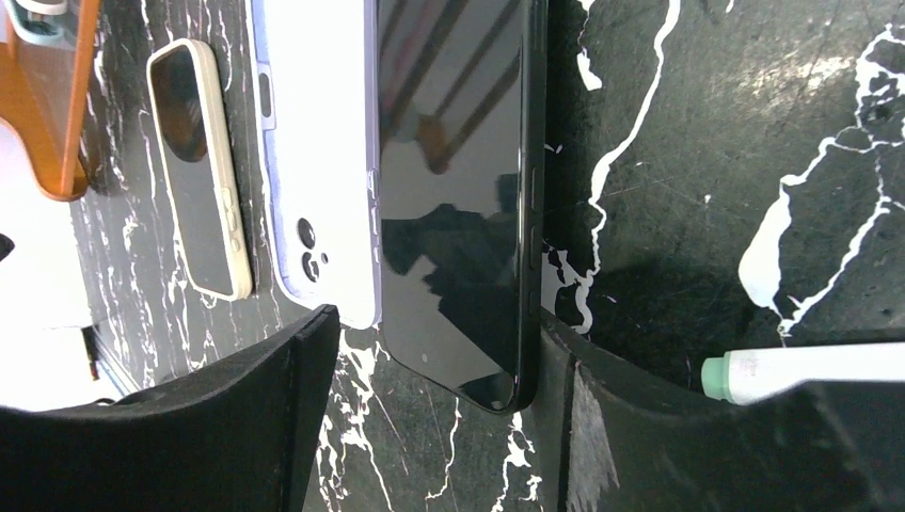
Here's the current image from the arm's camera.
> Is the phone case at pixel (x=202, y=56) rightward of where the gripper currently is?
no
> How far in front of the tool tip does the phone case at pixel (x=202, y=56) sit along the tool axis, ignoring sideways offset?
The phone case at pixel (x=202, y=56) is 16.3cm ahead.
